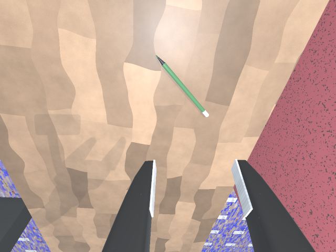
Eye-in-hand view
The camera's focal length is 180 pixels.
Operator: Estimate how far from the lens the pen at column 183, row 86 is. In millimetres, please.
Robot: It's 293 mm away.
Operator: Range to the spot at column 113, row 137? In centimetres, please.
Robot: I'd say 35.7 cm.
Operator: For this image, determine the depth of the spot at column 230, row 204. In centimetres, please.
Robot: It's 156.0 cm away.
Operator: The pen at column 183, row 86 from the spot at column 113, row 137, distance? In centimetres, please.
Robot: Just about 17.4 cm.
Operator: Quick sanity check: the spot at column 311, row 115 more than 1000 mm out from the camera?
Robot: no
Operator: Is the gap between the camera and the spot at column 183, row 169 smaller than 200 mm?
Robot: no
